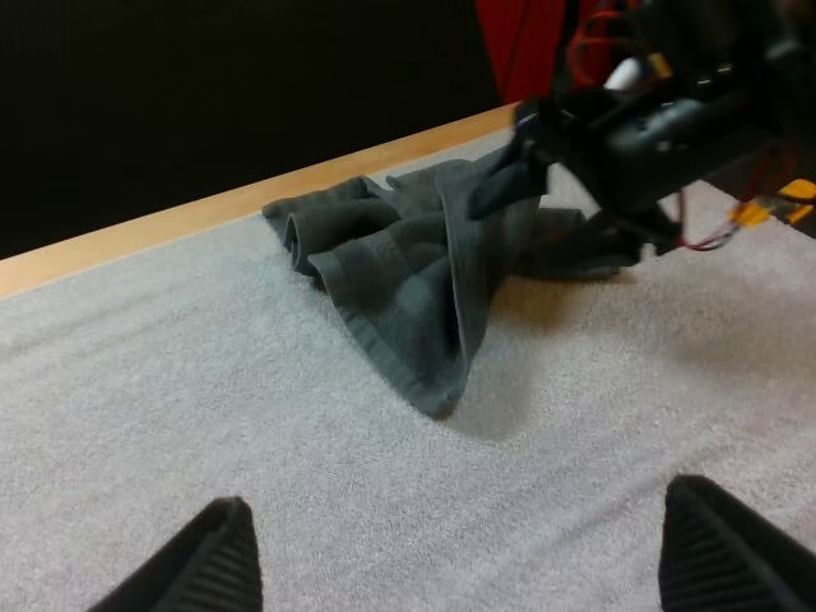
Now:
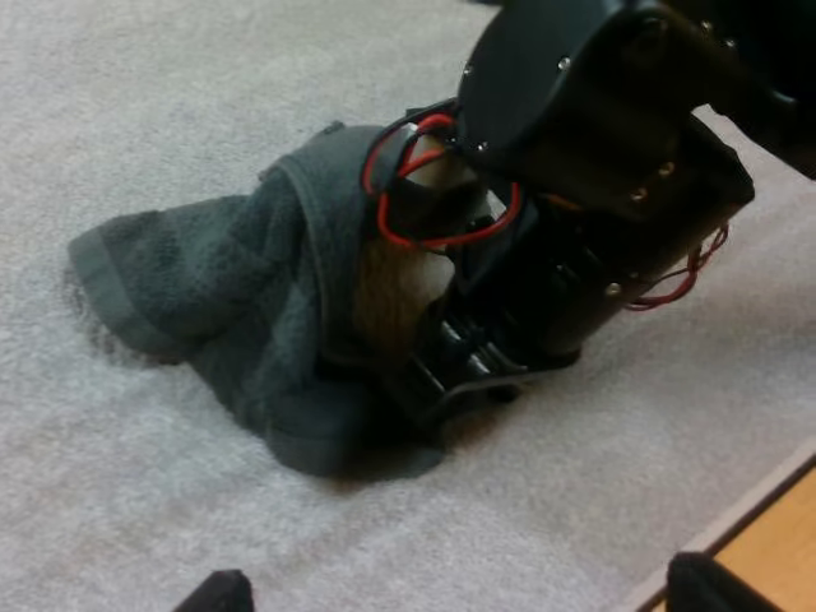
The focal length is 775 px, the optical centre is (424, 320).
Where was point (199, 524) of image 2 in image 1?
out of view
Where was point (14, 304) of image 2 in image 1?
out of view
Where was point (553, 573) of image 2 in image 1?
out of view
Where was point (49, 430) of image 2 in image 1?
out of view
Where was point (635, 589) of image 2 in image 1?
out of view
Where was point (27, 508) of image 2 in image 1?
out of view
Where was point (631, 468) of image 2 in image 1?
out of view
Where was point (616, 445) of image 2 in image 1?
out of view
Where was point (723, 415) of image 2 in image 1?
out of view
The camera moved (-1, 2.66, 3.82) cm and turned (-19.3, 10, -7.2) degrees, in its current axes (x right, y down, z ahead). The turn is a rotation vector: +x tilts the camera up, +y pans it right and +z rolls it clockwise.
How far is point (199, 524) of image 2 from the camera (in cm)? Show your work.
Match in image 1: out of view, so can't triangulate
Depth by eye ≈ 32.9 cm
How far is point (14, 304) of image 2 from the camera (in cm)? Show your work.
Match in image 1: out of view, so can't triangulate
Depth by eye ≈ 36.3 cm
